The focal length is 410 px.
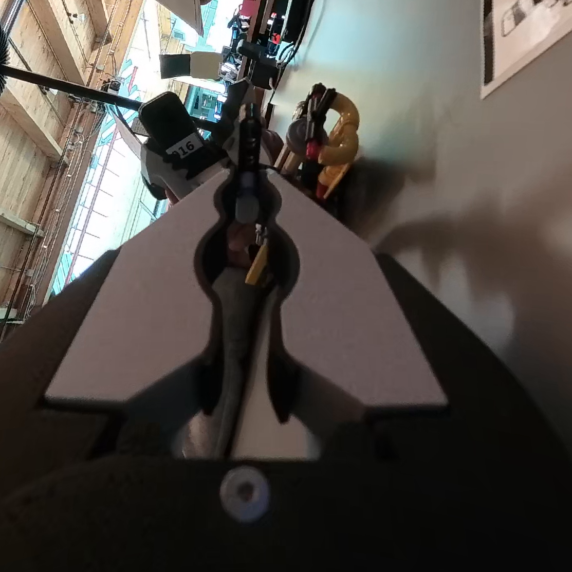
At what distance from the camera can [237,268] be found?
377 mm

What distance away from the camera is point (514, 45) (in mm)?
110

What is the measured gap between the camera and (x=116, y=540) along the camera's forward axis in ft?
0.167

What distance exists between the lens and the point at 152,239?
3.72 inches

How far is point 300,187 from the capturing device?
20.3cm

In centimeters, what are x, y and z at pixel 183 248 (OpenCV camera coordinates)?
(-2.4, -1.0, 9.3)

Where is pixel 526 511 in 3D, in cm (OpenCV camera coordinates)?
(2.9, 2.6, 6.2)

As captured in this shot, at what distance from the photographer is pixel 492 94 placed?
0.117 metres

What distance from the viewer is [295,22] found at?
57.7 centimetres

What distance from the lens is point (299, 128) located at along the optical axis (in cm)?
17.6

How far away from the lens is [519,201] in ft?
0.336
